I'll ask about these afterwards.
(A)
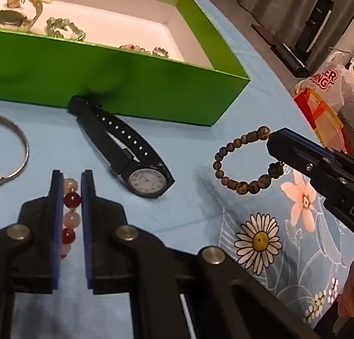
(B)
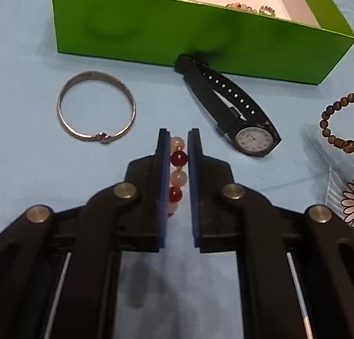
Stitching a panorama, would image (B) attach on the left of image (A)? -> yes
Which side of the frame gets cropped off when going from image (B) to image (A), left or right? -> left
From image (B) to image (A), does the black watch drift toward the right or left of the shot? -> left
